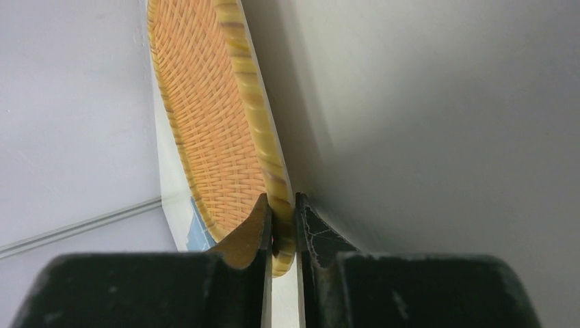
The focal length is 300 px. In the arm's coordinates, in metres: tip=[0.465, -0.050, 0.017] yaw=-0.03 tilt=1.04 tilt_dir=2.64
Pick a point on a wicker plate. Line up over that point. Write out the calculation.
Wicker plate: pixel (204, 63)
Going straight down, the gripper lands at: (305, 190)
Error right in the picture ≈ -0.100 m
Error up in the picture ≈ 0.053 m
Picture right, in the arm's axes = (cos(yaw), sin(yaw)) = (cos(-0.03), sin(-0.03)) = (1.000, -0.030)
Picture up, in the arm's axes = (-sin(yaw), cos(yaw)) = (0.030, 1.000)
Move = error right * picture right + error up * picture up = -0.100 * (1.000, -0.030) + 0.053 * (0.030, 1.000) = (-0.098, 0.056) m
Target = tip + move = (0.465, -0.050) + (-0.098, 0.056) = (0.367, 0.006) m
Length of the move = sqrt((-0.098)^2 + 0.056^2) = 0.113 m
Lined up already (within 0.02 m)? 0.113 >= 0.02, so no
